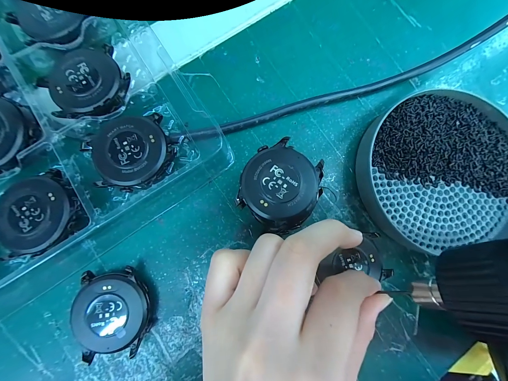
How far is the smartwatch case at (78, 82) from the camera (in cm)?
13.9
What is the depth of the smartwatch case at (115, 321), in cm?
13.3
